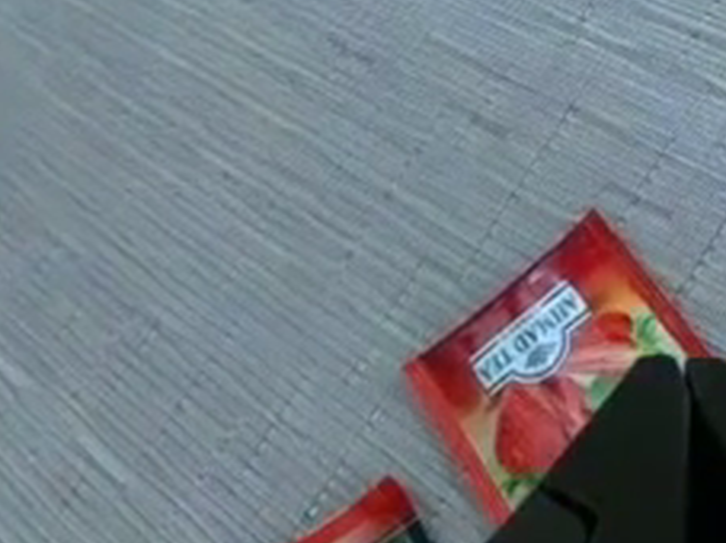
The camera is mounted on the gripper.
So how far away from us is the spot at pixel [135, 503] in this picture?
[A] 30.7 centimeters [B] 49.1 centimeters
A
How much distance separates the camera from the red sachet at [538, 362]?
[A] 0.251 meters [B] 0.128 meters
A
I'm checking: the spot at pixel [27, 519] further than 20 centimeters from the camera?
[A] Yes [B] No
A
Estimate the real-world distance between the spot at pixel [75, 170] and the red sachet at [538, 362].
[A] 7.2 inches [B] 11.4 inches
A
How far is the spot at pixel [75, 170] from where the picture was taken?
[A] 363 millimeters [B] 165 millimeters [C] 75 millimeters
A
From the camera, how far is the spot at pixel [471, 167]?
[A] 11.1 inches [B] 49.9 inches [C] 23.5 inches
A
